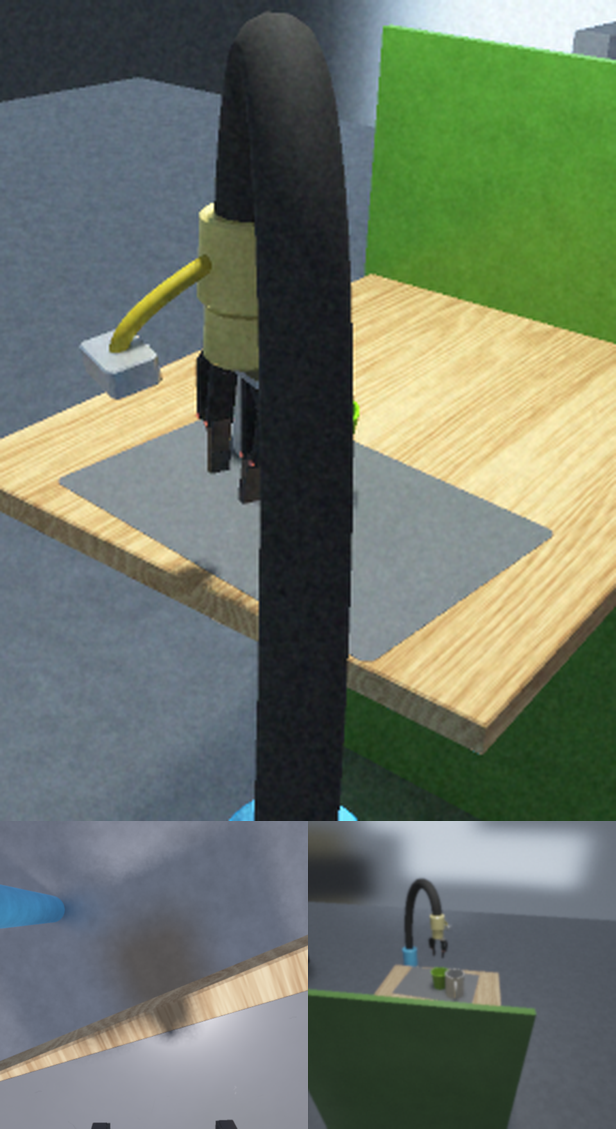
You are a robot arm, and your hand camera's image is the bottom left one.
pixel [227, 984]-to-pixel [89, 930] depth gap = 82.4 cm
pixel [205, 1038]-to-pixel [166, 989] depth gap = 87.6 cm
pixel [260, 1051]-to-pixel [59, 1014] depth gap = 86.6 cm
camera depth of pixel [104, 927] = 103.8 cm
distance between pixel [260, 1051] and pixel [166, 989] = 87.2 cm
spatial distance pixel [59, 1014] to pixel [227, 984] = 97.2 cm
